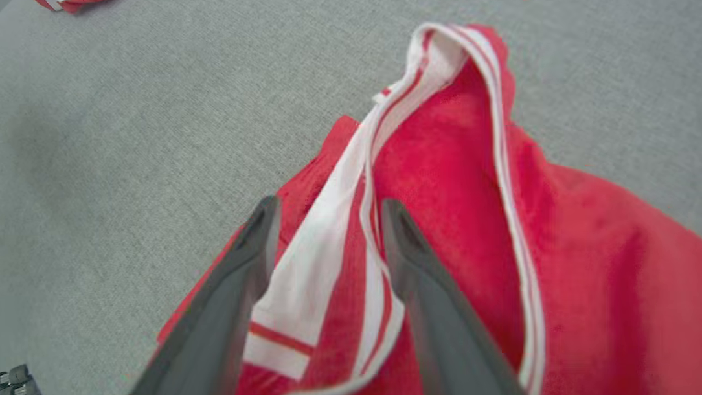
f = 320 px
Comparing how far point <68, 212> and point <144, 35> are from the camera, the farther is point <144, 35>.
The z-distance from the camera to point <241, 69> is 19 cm.
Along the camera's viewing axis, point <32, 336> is 17 cm out.
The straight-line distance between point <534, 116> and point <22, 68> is 39 cm.
